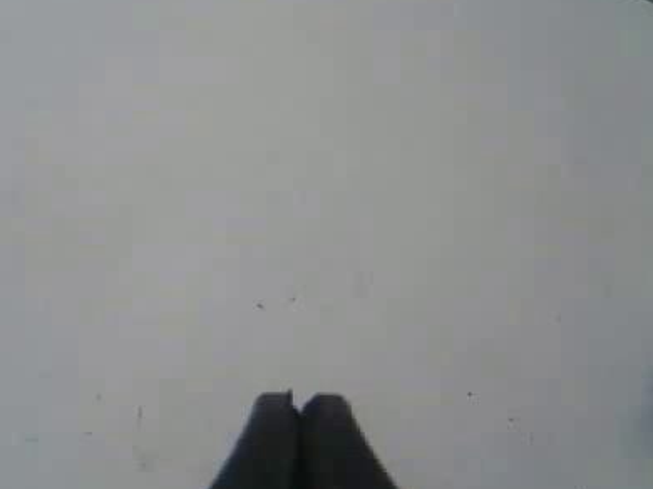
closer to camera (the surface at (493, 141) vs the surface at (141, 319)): surface at (141, 319)
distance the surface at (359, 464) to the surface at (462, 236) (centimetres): 30.0
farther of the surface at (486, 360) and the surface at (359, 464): surface at (486, 360)
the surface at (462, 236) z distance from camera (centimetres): 38.7
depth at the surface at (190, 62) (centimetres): 40.0
